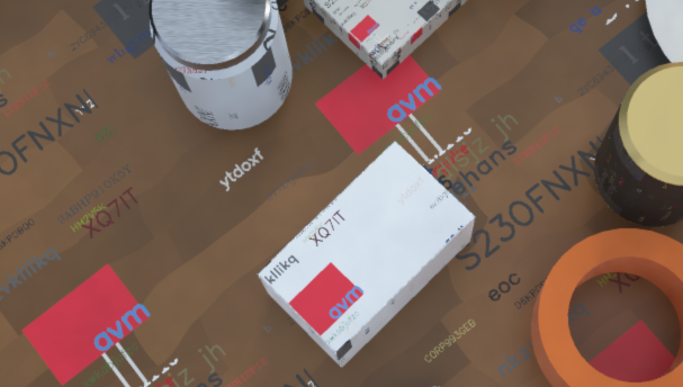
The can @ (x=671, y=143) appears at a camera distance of twenty-nine inches.
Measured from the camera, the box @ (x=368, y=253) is thirty-one inches away.
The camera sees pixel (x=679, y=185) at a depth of twenty-nine inches.
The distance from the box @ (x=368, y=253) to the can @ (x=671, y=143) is seven inches.
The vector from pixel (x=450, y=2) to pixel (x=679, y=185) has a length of eight inches.
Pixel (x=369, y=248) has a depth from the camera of thirty-one inches.
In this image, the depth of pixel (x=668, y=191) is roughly thirty inches.
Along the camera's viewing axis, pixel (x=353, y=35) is thirty-four inches out.
